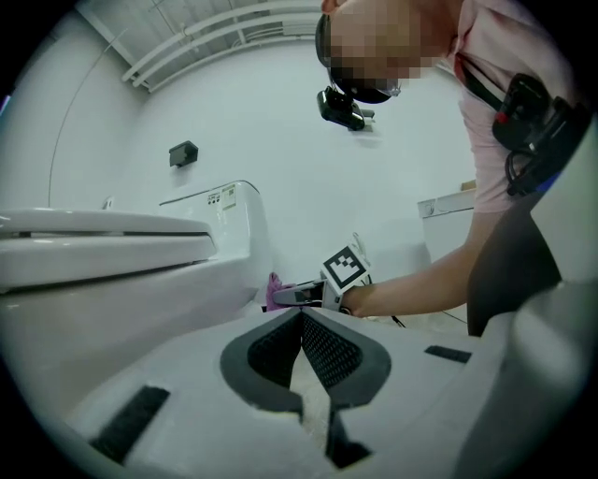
### Give me the depth of the spot at pixel (313, 230). Don't use digits.
twenty-eight inches

### What's the camera's distance to the spot at pixel (301, 148)? Don't use digits.
twenty-eight inches

### Pick the nearer of the spot at pixel (227, 270) and the spot at pixel (305, 216).
the spot at pixel (227, 270)

### Looking at this photo, what's the depth of the spot at pixel (200, 168)? Don't use digits.
twenty-nine inches

### Give the depth of the spot at pixel (267, 181) relative to the camera. Don't use digits.
twenty-eight inches

### Does the spot at pixel (388, 188) sit beyond the 43 inches mark from the camera?
no

